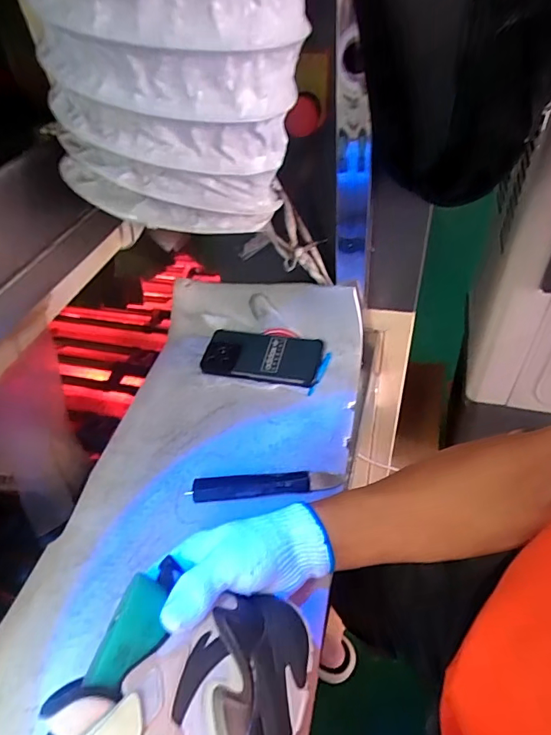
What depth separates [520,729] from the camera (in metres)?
0.32

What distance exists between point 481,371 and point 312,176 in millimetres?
468

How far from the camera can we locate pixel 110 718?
0.934 ft

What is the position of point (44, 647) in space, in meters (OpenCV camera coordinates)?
(-0.213, 0.259, 0.420)

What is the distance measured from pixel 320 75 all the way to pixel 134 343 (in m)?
0.51

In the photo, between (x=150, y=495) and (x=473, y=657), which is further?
(x=150, y=495)

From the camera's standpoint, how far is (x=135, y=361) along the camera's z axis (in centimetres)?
72.8

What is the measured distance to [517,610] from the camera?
34.3 cm

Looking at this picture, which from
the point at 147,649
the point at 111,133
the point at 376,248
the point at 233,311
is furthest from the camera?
the point at 233,311

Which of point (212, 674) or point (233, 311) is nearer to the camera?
point (212, 674)

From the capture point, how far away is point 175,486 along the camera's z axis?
1.731 feet

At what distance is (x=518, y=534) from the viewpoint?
0.39 meters

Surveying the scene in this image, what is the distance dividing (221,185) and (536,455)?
0.36 meters

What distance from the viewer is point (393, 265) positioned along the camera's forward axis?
2.076ft

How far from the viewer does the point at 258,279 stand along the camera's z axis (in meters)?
0.68

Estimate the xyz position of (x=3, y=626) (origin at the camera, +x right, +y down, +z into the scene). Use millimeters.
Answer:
(-262, 250, 438)

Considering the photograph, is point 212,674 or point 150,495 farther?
point 150,495

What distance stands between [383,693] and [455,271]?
908 millimetres

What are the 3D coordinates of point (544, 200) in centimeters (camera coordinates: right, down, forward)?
(36.4, -22.6, 61.4)

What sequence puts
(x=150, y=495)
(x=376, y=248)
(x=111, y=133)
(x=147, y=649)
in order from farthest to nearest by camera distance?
(x=376, y=248) → (x=150, y=495) → (x=111, y=133) → (x=147, y=649)

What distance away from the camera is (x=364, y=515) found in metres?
0.40

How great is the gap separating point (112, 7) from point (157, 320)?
0.56m

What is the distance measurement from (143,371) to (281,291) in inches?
10.14
